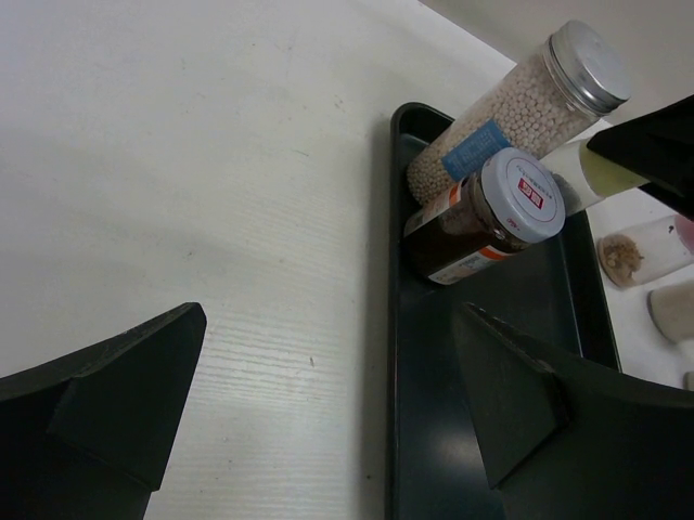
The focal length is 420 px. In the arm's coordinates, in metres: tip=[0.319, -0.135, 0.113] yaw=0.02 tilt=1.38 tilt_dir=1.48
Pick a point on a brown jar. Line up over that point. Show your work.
Brown jar: pixel (502, 210)
Going straight down, the gripper lands at: (236, 370)
Gap right in the image ~ 0.117 m
Gap up in the image ~ 0.086 m
Image right, in the arm's axes = (cos(yaw), sin(yaw)) = (cos(0.02), sin(0.02)) = (1.000, 0.020)
Image up, in the arm's axes = (-sin(yaw), cos(yaw)) = (-0.020, 1.000)
Move = gap right * image right + gap up * image up = 0.117 * (1.000, 0.020) + 0.086 * (-0.020, 1.000) = (0.115, 0.088) m
New position = tip + move = (0.319, -0.135) + (0.115, 0.088) = (0.434, -0.047) m
Distance to move = sqrt(0.115**2 + 0.088**2) = 0.145 m
Lined up already (within 0.02 m)? 0.145 >= 0.02, so no
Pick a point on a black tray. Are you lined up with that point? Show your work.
Black tray: pixel (545, 289)
Going straight down, the gripper lands at: (236, 370)
Gap right in the image ~ 0.278 m
Gap up in the image ~ 0.103 m
Image right, in the arm's axes = (cos(yaw), sin(yaw)) = (cos(0.02), sin(0.02)) = (1.000, 0.020)
Image up, in the arm's axes = (-sin(yaw), cos(yaw)) = (-0.020, 1.000)
Move = gap right * image right + gap up * image up = 0.278 * (1.000, 0.020) + 0.103 * (-0.020, 1.000) = (0.276, 0.109) m
New position = tip + move = (0.319, -0.135) + (0.276, 0.109) = (0.595, -0.026) m
Distance to move = sqrt(0.276**2 + 0.109**2) = 0.297 m
Lined up (within 0.02 m)? 0.297 >= 0.02, so no
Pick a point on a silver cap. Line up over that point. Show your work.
Silver cap: pixel (589, 67)
Going straight down, the gripper lands at: (236, 370)
Gap right in the image ~ 0.130 m
Gap up in the image ~ 0.146 m
Image right, in the arm's axes = (cos(yaw), sin(yaw)) = (cos(0.02), sin(0.02)) = (1.000, 0.020)
Image up, in the arm's axes = (-sin(yaw), cos(yaw)) = (-0.020, 1.000)
Move = gap right * image right + gap up * image up = 0.130 * (1.000, 0.020) + 0.146 * (-0.020, 1.000) = (0.127, 0.149) m
New position = tip + move = (0.319, -0.135) + (0.127, 0.149) = (0.446, 0.014) m
Distance to move = sqrt(0.127**2 + 0.149**2) = 0.196 m
Lined up already (within 0.02 m)? 0.196 >= 0.02, so no
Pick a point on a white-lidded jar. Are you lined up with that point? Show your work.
White-lidded jar: pixel (572, 81)
Going straight down, the gripper lands at: (236, 370)
Gap right in the image ~ 0.126 m
Gap up in the image ~ 0.143 m
Image right, in the arm's axes = (cos(yaw), sin(yaw)) = (cos(0.02), sin(0.02)) = (1.000, 0.020)
Image up, in the arm's axes = (-sin(yaw), cos(yaw)) = (-0.020, 1.000)
Move = gap right * image right + gap up * image up = 0.126 * (1.000, 0.020) + 0.143 * (-0.020, 1.000) = (0.123, 0.146) m
New position = tip + move = (0.319, -0.135) + (0.123, 0.146) = (0.442, 0.011) m
Distance to move = sqrt(0.123**2 + 0.146**2) = 0.191 m
Lined up (within 0.02 m)? 0.191 >= 0.02, so no
